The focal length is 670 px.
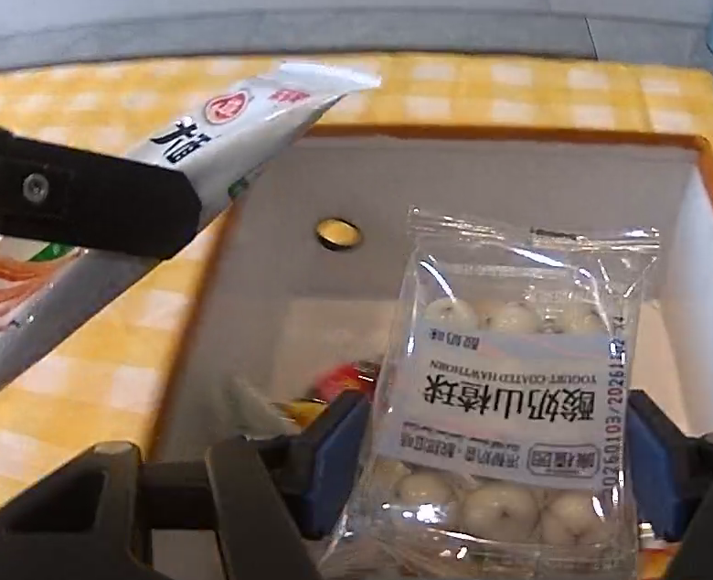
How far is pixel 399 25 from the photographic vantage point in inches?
58.54

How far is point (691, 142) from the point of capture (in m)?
0.286

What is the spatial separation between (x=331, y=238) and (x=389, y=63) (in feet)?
0.860

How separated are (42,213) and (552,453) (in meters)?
0.107

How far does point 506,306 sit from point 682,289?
0.203 meters

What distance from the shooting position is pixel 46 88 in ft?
1.976

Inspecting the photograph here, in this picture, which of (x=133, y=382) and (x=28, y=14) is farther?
(x=28, y=14)

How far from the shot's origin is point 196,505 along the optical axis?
0.088m

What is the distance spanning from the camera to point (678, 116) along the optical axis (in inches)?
18.66

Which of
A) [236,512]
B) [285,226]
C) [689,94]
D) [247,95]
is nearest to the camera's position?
[236,512]

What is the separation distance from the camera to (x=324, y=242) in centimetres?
36.0

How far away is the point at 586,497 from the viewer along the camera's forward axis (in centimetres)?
12.5

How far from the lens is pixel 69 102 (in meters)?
0.576

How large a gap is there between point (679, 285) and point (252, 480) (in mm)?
292

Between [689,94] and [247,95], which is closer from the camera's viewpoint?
[247,95]

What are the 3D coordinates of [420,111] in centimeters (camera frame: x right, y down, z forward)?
(4.6, -13.4, 50.4)

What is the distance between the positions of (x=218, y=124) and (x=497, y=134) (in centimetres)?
16.0

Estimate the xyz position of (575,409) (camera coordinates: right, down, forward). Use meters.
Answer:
(0.043, 0.024, 0.132)

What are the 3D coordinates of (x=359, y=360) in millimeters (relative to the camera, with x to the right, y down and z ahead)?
(1, 36, 349)

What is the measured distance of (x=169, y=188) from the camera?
0.467ft

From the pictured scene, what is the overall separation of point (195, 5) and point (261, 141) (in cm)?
160.2

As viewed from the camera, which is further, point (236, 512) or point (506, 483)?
point (506, 483)

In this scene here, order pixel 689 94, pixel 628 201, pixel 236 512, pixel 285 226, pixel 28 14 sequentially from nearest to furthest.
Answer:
pixel 236 512
pixel 628 201
pixel 285 226
pixel 689 94
pixel 28 14
